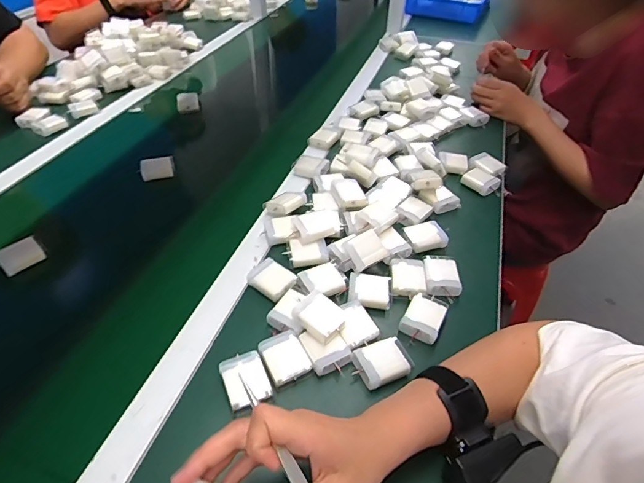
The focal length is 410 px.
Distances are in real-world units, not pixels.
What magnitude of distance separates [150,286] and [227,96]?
158.5cm

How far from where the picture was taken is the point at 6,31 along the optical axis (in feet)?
3.11

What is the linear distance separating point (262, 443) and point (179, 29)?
3.844 ft

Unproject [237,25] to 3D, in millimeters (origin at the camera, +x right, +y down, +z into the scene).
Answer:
(-263, -669, 1267)

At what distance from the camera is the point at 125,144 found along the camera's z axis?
108.1 centimetres

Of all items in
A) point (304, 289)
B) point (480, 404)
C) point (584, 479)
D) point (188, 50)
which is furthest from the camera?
point (188, 50)

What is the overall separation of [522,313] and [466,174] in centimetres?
71.9

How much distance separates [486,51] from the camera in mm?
836

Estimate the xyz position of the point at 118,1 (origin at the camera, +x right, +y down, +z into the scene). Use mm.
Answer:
(-616, -724, 1230)

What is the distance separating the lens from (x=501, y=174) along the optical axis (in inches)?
26.69

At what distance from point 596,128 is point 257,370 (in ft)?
2.34

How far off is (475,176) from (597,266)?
139.1 centimetres

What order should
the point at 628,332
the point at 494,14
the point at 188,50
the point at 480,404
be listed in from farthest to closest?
1. the point at 628,332
2. the point at 188,50
3. the point at 494,14
4. the point at 480,404

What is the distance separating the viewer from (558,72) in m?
0.83

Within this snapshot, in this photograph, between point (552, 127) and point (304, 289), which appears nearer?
point (304, 289)

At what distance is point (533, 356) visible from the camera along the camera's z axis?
369 mm

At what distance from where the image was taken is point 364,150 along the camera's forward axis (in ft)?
2.16

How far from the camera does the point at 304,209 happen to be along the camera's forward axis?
0.60m

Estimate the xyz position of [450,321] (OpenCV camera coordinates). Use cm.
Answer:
(15.0, 9.4, 48.2)

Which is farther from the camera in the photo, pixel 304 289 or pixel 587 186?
pixel 587 186

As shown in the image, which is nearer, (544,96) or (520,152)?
(544,96)

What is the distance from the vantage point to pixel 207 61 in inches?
93.05

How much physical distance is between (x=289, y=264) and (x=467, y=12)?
117.7 centimetres
